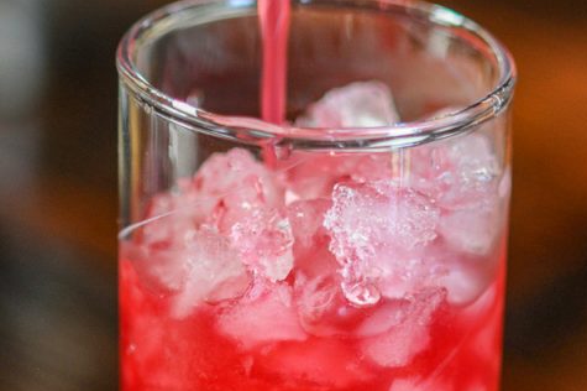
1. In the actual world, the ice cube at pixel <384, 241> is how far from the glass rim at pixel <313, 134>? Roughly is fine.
I'd say 2 centimetres.
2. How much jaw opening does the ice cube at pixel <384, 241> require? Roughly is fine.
I'd say 2 centimetres.
